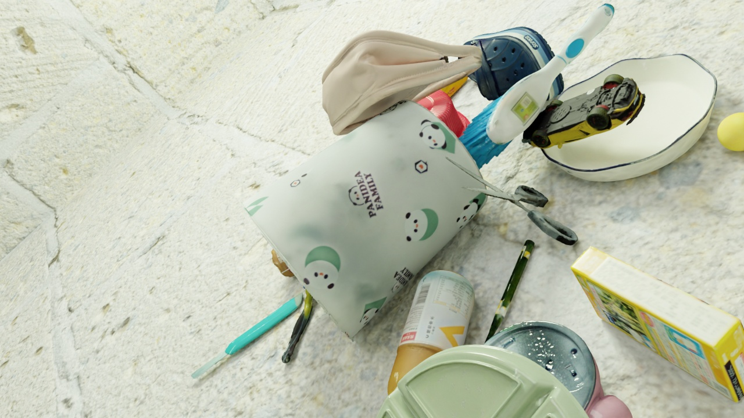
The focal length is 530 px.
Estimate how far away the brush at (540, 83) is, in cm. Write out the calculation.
Edge pixels: (466, 148), (614, 13)
True size across the view ~ 27.0 cm
Size in the image = sqrt((614 - 466)**2 + (148 - 13)**2) = 200 px
Distance from the camera = focal length * true size / size in the image = 530 * 27.0 / 200 = 71.5 cm
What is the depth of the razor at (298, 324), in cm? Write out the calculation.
Edge pixels: (311, 295), (286, 363)
True size across the view ~ 10.7 cm
Size in the image = sqrt((311 - 286)**2 + (363 - 295)**2) = 72 px
Distance from the camera = focal length * true size / size in the image = 530 * 10.7 / 72 = 78.8 cm
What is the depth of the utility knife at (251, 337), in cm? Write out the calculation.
Edge pixels: (191, 377), (303, 297)
True size across the view ~ 21.4 cm
Size in the image = sqrt((303 - 191)**2 + (377 - 297)**2) = 138 px
Distance from the camera = focal length * true size / size in the image = 530 * 21.4 / 138 = 82.2 cm
